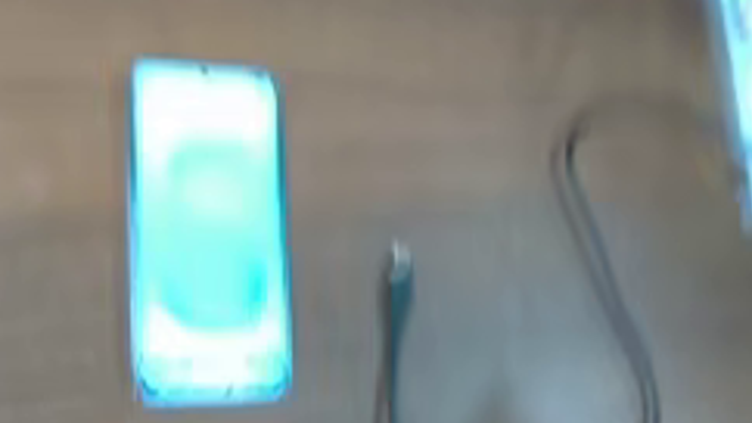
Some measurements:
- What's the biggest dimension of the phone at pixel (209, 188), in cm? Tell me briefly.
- End to end, the phone at pixel (209, 188) spans about 15.6 cm.
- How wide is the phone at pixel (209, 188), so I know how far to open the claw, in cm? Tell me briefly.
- The phone at pixel (209, 188) is roughly 7.0 cm across.
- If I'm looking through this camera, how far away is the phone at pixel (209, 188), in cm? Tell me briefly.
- The distance from the camera to the phone at pixel (209, 188) is 46.3 cm.
